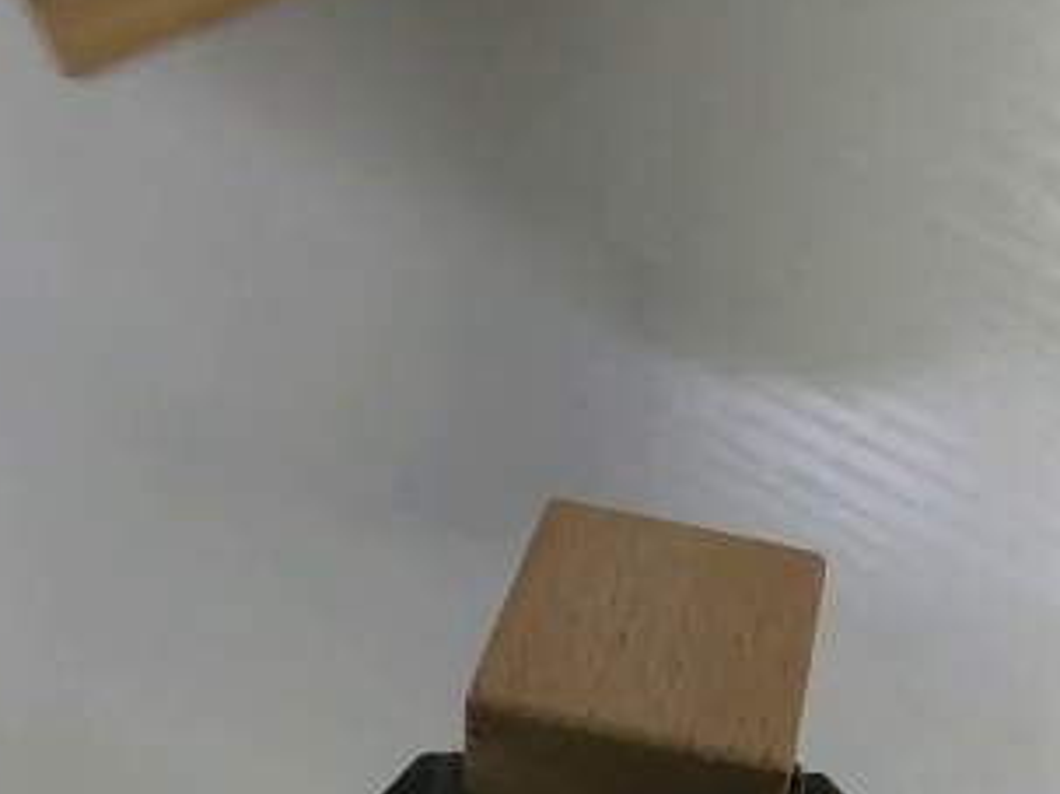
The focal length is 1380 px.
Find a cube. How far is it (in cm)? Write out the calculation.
Pixel: (641, 680)
Endpoints: (474, 682), (795, 755)
Size in pixels = sqrt((795 - 474)^2 + (755 - 682)^2) = 329 px
Actual size: about 3.0 cm
Depth = focal length * actual size / size in pixels = 1380 * 3.0 / 329 = 12.6 cm
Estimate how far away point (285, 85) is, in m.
0.179
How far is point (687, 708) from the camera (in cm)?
12.5
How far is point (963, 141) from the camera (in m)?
0.166
